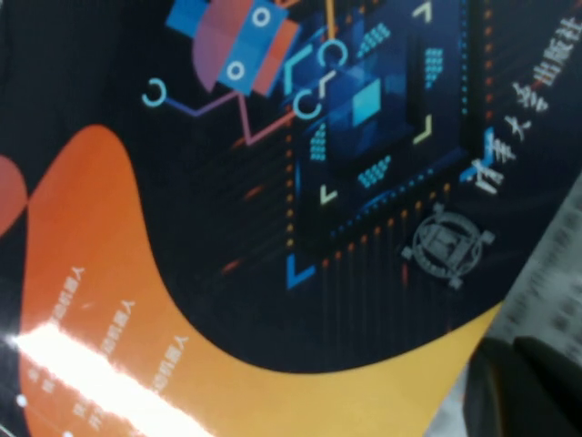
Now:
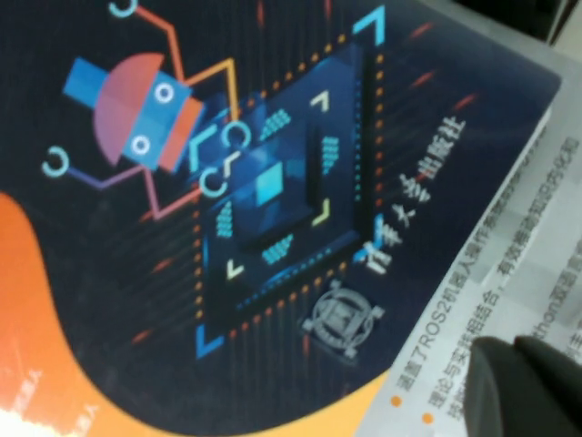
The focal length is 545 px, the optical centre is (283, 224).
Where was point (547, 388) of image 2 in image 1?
on the gripper
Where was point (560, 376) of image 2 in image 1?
on the gripper
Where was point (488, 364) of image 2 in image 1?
on the gripper
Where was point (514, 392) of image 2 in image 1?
on the gripper
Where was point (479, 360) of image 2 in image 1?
on the gripper
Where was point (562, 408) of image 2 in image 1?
on the gripper
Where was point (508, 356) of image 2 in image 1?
on the gripper
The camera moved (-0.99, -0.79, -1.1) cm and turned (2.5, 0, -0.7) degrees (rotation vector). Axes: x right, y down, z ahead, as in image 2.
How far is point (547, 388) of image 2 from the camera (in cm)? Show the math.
In image 1: it moves with the camera, so can't triangulate
Depth by eye ≈ 9.2 cm
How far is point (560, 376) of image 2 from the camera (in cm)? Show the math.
In image 1: it moves with the camera, so can't triangulate
Depth by eye ≈ 9.5 cm
